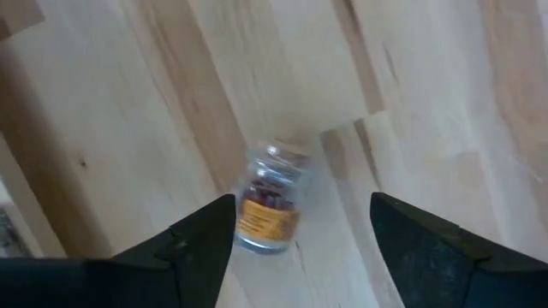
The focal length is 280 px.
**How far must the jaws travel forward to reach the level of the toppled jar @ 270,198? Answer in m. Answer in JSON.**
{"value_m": 0.034}

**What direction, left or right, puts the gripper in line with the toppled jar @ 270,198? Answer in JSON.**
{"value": "left"}

